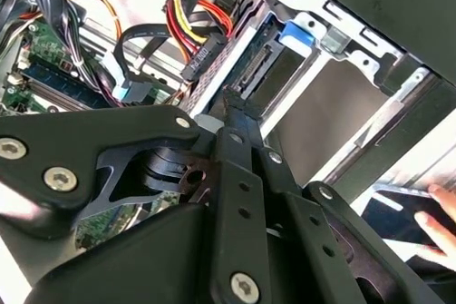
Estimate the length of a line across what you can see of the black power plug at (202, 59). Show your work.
Actual size ≈ 2.6 cm
Endpoints: (186, 81), (221, 34)
Size in pixels = √((221 − 186)² + (81 − 34)²) = 59 px
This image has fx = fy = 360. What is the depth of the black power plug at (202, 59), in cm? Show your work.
Distance from the camera = focal length × actual size / size in pixels = 360 × 2.6 / 59 = 15.9 cm
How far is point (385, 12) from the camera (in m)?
0.155
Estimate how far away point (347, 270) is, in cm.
8.0
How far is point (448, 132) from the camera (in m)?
0.381
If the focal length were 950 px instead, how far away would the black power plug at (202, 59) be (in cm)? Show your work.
Distance from the camera = focal length × actual size / size in pixels = 950 × 2.6 / 59 = 41.9 cm
